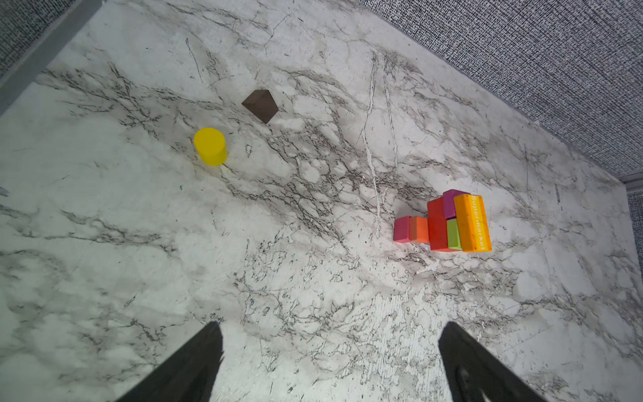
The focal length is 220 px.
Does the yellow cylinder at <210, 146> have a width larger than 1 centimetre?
Yep
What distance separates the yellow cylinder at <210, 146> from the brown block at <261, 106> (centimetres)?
Approximately 8.6 centimetres
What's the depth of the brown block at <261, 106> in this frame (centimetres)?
Approximately 28.6 centimetres
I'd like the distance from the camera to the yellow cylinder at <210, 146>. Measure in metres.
Approximately 0.239 metres
